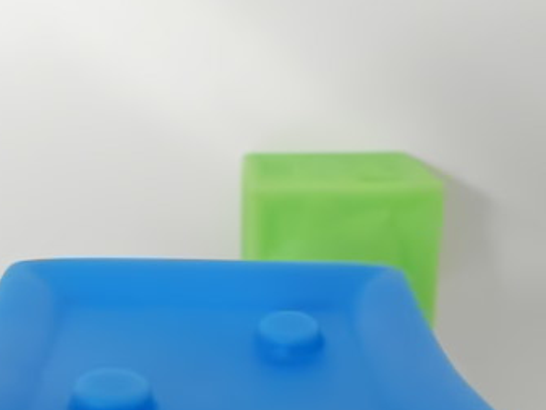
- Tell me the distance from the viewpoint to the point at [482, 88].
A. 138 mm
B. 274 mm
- B
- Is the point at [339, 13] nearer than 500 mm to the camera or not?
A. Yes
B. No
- A
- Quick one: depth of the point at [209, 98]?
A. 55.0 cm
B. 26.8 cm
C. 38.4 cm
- B
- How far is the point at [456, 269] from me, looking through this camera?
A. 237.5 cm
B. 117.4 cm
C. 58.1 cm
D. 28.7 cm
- D
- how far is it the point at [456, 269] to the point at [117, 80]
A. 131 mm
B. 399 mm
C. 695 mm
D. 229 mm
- A
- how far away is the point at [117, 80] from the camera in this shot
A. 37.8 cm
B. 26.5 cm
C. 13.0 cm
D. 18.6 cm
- B
